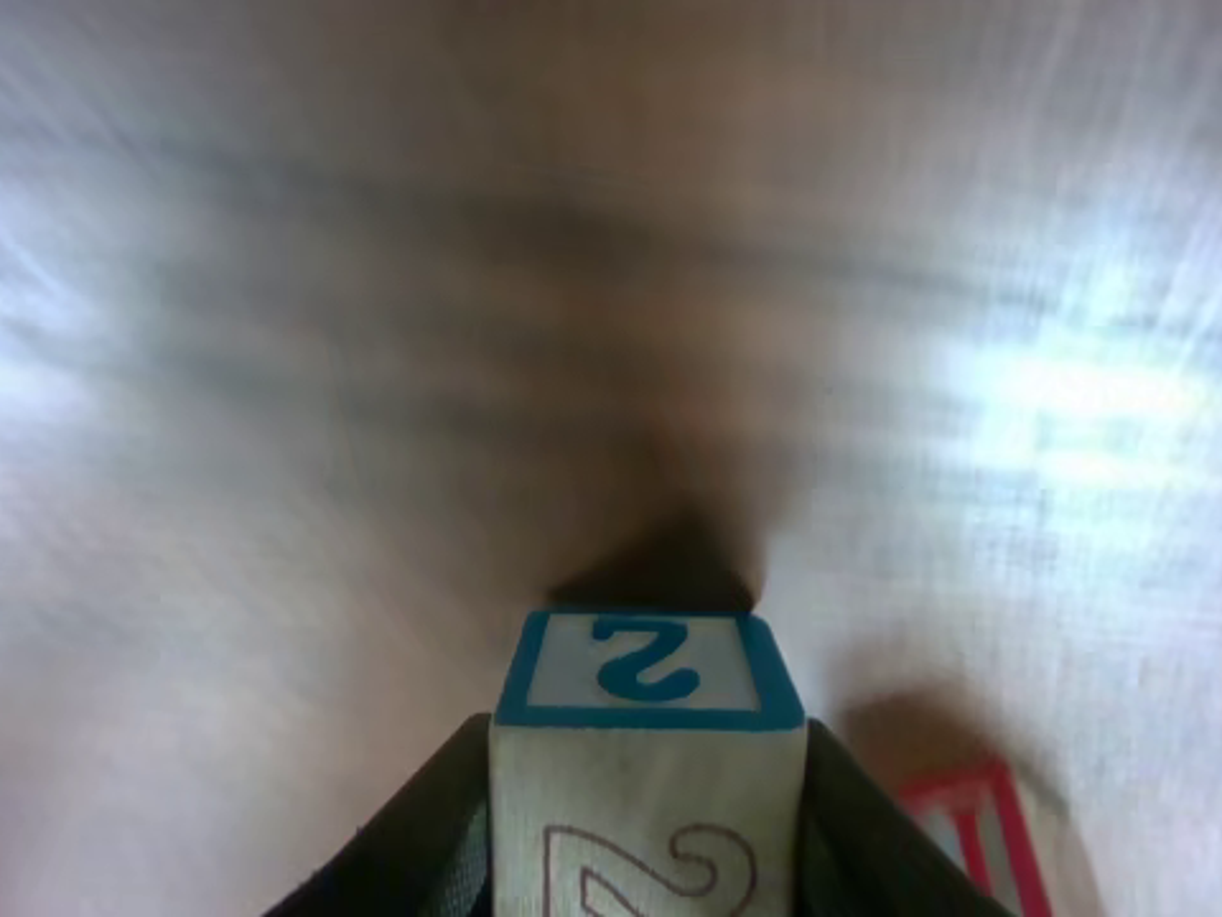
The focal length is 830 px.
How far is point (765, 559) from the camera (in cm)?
9.6
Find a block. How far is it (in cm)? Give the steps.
Position in the image: (645, 724)
Endpoints: (492, 762), (803, 762)
Size in the image = 803 - 492 = 311 px
True size ≈ 2.9 cm
Distance from the camera = focal length × true size / size in the image = 830 × 2.9 / 311 = 7.7 cm
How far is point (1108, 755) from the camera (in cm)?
12.2
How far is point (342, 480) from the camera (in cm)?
9.0
